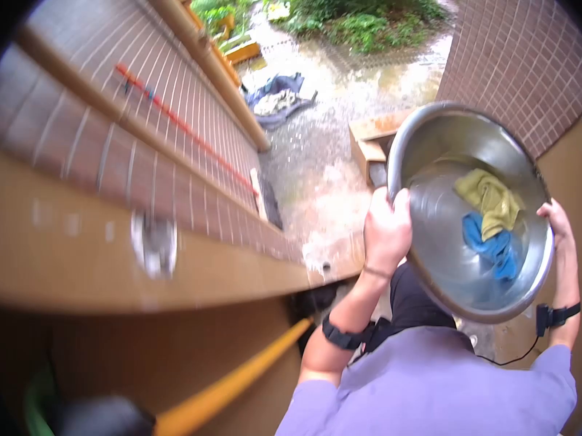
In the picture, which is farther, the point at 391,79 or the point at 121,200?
the point at 391,79

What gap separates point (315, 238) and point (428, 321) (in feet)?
3.536

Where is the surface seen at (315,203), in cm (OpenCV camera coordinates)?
(17.5, -10.4, 159.2)

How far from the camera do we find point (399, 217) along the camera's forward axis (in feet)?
0.888

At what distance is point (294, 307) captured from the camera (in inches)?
54.29

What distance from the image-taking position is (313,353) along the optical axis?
316 mm

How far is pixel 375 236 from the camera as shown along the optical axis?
27.6 centimetres

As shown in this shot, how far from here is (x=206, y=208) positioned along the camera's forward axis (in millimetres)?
443

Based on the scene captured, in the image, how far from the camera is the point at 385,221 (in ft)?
0.909

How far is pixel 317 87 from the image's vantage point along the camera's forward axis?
1.965 m

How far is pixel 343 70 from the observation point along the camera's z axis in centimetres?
199.2

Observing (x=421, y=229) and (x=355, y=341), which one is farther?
(x=421, y=229)

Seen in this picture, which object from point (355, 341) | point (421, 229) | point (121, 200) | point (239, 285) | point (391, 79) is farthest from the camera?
point (391, 79)

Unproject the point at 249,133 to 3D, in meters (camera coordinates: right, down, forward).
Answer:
(-0.308, -0.634, 1.577)

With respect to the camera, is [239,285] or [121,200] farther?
[239,285]

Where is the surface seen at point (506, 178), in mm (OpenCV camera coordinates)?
(514, -107, 343)

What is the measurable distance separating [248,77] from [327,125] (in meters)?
1.395

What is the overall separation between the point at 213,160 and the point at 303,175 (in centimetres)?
85.3

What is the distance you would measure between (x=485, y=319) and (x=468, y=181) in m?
0.316

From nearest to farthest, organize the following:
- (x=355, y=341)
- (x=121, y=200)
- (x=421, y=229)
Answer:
(x=121, y=200)
(x=355, y=341)
(x=421, y=229)

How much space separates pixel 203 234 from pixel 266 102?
6.249 ft

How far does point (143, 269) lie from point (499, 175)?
0.712m

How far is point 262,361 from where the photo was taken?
0.534 metres
